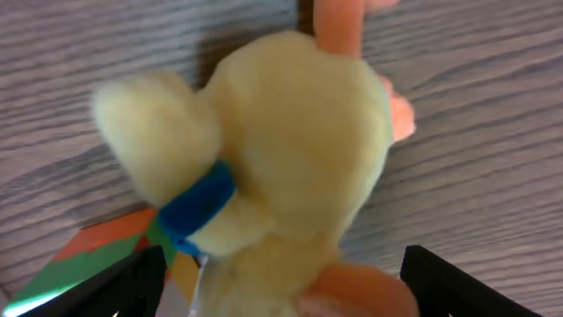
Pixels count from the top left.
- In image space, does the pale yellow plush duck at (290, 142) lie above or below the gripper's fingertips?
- above
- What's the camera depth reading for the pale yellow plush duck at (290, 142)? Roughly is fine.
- 4 inches
